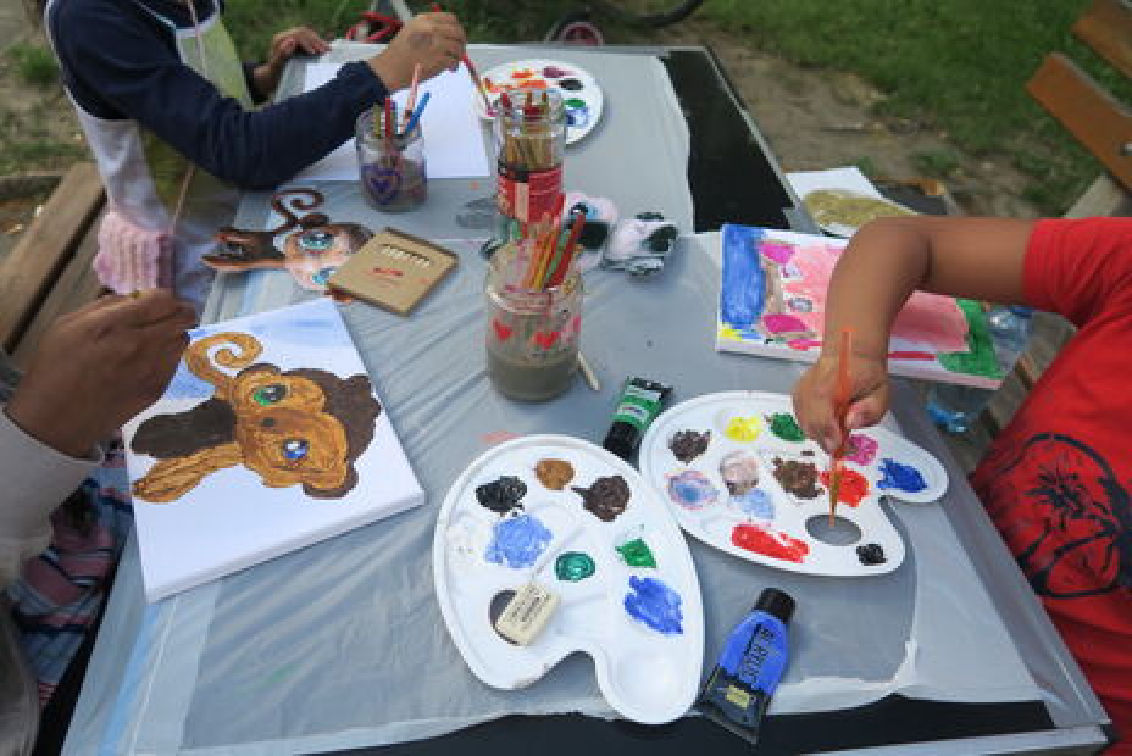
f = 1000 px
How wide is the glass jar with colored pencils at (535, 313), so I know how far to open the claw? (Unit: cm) 7.4 centimeters
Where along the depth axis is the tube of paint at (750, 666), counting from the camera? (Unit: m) 0.674 meters
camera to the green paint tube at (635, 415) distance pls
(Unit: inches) 31.6 inches
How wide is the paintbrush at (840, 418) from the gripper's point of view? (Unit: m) 0.006 meters
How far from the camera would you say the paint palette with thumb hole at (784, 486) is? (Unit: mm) 778 millimeters
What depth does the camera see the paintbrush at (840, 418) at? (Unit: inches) 30.5 inches
